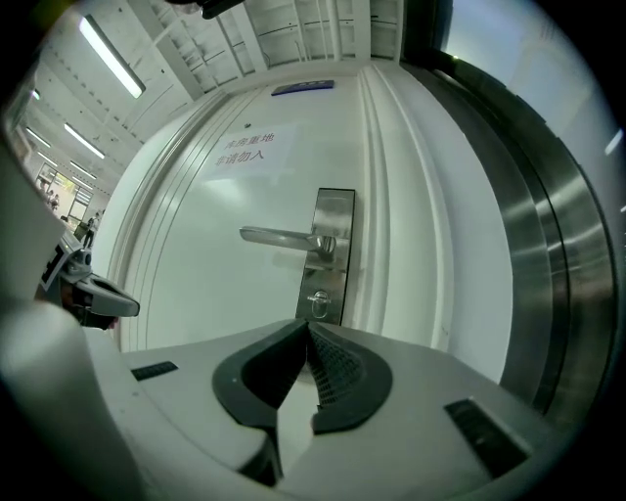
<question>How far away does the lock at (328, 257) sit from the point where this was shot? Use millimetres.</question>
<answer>Around 230 mm.</answer>
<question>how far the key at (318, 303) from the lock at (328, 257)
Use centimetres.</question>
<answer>My estimate is 7 cm.</answer>
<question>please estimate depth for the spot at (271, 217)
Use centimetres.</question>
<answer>Around 28 cm.</answer>
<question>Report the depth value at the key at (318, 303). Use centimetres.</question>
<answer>Approximately 21 cm.</answer>
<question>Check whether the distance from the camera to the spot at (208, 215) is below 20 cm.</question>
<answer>No</answer>
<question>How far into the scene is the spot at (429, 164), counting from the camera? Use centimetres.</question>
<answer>Somewhere near 20 cm.</answer>
